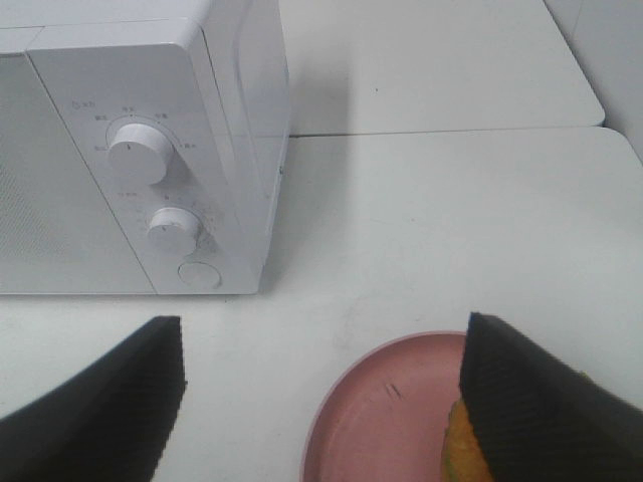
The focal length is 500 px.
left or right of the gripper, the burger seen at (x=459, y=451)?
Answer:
right
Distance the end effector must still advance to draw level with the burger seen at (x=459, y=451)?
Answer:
0.117 m
